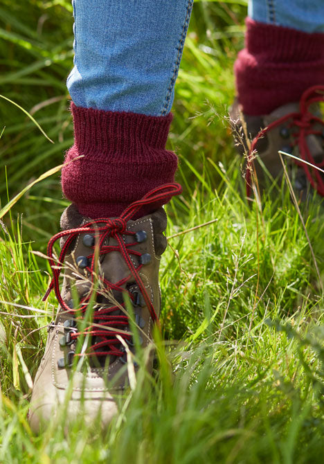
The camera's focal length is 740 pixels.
### How wide does the hand have to open to take the leather hiking boot located at (101,298) (cm)? Answer in JSON.
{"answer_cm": 11.1}

